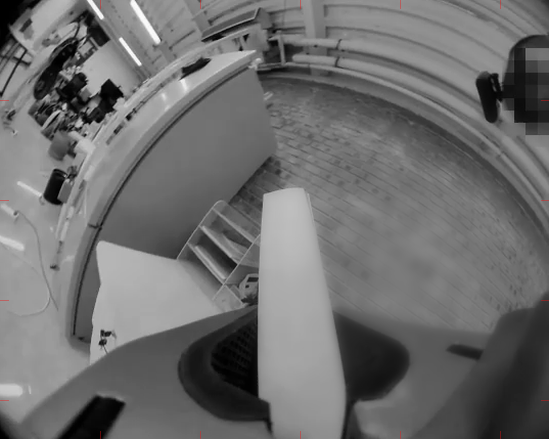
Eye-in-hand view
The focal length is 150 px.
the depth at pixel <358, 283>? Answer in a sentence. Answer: It's 60cm away.
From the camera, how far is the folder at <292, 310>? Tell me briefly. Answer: Somewhere near 7cm.
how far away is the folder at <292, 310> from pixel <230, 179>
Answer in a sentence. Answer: The distance is about 79cm.
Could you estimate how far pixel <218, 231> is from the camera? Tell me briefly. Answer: Roughly 60cm.
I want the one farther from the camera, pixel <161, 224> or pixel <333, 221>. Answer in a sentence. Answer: My answer is pixel <333, 221>.
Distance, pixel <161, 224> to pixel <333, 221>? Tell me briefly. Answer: 79cm
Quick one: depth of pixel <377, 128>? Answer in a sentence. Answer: It's about 87cm away.
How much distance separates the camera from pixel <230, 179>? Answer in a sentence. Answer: It's about 78cm away.
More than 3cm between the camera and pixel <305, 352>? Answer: Yes
